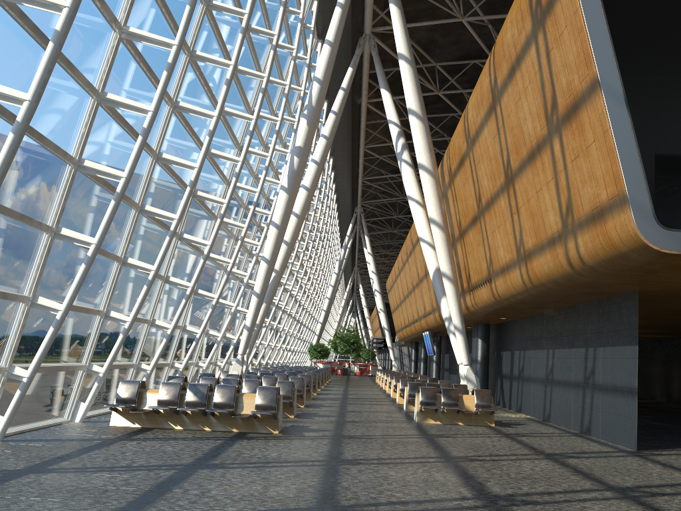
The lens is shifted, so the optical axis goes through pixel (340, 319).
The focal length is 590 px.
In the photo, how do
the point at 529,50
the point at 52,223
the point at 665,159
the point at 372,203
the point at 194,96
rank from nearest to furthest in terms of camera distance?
the point at 52,223 < the point at 529,50 < the point at 194,96 < the point at 665,159 < the point at 372,203

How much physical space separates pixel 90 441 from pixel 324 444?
3761 millimetres

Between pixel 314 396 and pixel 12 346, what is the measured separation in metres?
14.1

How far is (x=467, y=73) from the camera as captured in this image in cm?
3245

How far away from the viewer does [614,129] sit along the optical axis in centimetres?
777

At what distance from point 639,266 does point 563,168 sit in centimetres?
199

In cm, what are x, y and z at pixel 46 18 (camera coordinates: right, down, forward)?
(-379, -388, 756)

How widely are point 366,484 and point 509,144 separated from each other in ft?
25.7

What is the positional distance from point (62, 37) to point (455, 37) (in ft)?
85.8

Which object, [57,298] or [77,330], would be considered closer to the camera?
[57,298]

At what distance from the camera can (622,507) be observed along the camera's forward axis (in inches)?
253

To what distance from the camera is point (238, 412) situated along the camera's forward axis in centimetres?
1134

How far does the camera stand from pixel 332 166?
120 feet

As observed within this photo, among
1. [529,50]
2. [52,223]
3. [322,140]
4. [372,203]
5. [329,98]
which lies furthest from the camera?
[372,203]

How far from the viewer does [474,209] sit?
15.4m

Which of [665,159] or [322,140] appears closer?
[665,159]

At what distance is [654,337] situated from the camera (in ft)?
86.8

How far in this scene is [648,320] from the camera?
17578mm

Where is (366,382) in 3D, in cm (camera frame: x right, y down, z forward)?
(161, 401, 3694)

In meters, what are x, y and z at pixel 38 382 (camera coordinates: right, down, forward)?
(-5.20, 1.09, 10.08)

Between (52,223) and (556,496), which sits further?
(52,223)

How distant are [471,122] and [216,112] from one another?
606cm

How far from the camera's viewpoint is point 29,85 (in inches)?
300
